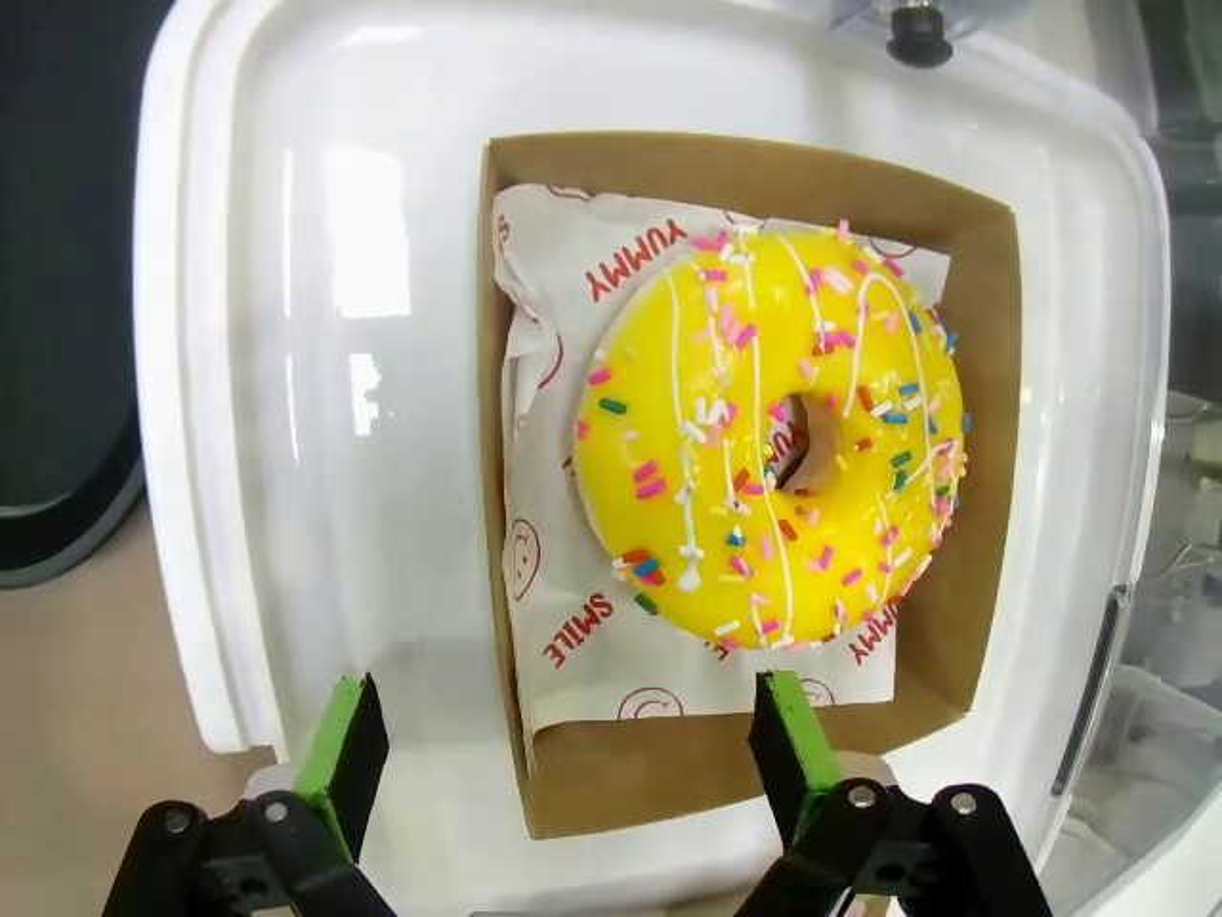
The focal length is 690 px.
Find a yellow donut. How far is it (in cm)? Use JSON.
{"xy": [757, 319], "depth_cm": 12.7}
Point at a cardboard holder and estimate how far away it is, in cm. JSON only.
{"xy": [634, 772], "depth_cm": 15.5}
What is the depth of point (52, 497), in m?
0.124
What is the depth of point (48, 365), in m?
0.119
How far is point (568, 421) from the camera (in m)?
0.142
